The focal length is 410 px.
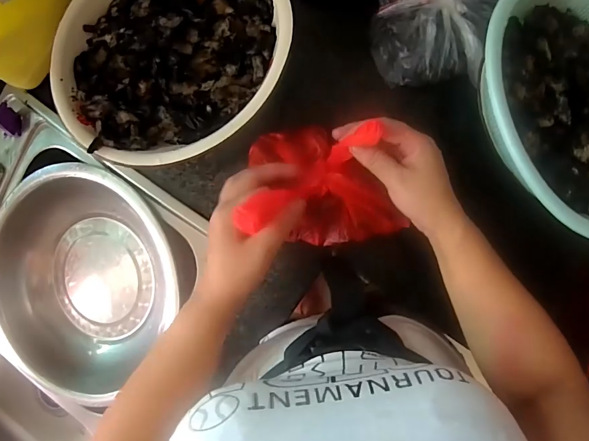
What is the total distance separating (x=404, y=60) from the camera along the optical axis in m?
0.423

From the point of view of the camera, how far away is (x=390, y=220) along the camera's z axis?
42.3 cm

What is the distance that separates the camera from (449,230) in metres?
0.331

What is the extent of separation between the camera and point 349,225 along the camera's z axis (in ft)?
1.410

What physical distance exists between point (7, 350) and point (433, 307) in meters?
0.591

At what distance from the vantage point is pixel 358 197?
407mm

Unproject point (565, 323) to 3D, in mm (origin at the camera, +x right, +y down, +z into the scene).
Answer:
(458, 170, 567)

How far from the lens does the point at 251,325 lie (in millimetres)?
476

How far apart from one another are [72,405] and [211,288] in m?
0.343

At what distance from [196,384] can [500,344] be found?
0.273 meters

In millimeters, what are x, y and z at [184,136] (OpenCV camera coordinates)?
(-116, -89, 416)

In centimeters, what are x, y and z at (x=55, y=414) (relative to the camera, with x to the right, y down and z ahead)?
(-49.0, 37.8, 65.2)

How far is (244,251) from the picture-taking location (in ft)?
1.081

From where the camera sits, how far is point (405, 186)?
332 mm

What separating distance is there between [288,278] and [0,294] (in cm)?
43.7

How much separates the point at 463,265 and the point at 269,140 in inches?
9.14

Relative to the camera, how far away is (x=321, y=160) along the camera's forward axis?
0.403 meters
